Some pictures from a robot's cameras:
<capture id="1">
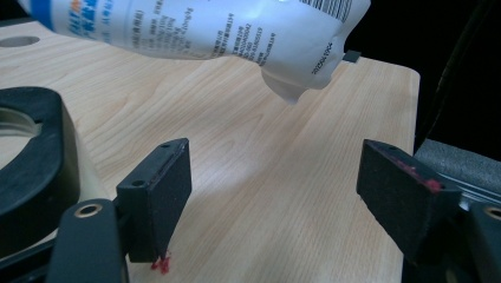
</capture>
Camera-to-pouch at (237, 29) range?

12.4 centimetres

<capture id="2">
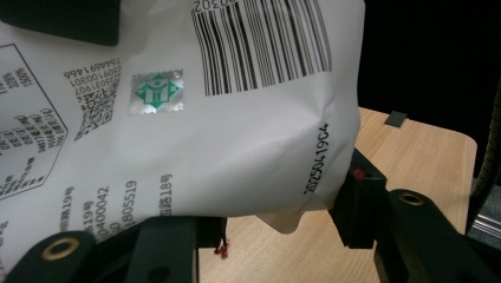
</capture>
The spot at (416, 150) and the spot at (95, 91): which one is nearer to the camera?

the spot at (95, 91)

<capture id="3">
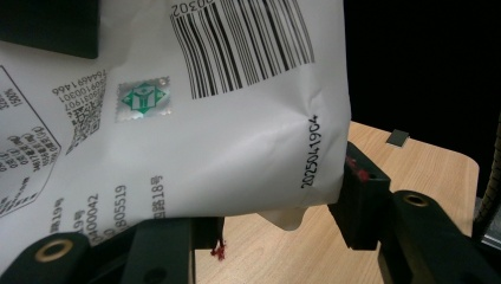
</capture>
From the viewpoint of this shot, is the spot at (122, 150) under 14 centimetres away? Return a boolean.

true

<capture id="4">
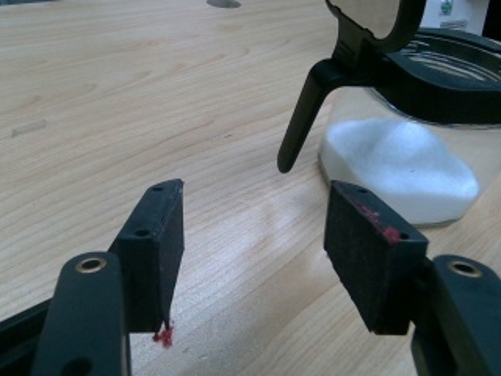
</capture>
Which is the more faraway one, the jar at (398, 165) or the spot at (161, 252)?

the jar at (398, 165)

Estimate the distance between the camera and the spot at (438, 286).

6.5 centimetres

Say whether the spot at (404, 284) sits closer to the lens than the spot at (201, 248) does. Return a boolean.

true

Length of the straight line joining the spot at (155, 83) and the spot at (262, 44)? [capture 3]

3.1 centimetres

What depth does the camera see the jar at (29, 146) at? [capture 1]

7.8 centimetres

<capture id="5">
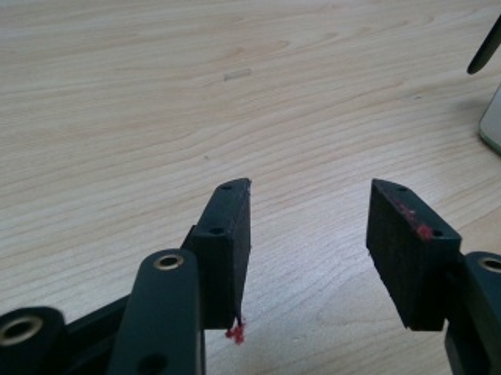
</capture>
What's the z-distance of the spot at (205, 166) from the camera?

18.6 centimetres

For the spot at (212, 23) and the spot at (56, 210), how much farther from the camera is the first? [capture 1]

5.9 centimetres

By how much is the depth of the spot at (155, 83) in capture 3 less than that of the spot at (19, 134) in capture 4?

13.4 centimetres

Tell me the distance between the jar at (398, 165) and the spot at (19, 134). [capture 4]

22.2 centimetres

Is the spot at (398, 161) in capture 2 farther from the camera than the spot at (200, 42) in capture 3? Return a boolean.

true

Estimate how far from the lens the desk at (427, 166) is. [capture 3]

30.8 centimetres

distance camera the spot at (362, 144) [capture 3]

35.0 centimetres

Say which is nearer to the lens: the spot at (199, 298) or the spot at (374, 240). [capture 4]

the spot at (374, 240)

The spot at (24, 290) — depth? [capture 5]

14.0 centimetres

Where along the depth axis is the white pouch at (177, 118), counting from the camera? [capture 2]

7.1 centimetres

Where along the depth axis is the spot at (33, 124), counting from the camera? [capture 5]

21.4 centimetres

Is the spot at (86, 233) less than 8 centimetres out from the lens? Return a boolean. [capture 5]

false

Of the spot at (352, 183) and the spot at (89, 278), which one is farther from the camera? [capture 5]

the spot at (352, 183)

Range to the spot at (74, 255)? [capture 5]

15.0 centimetres

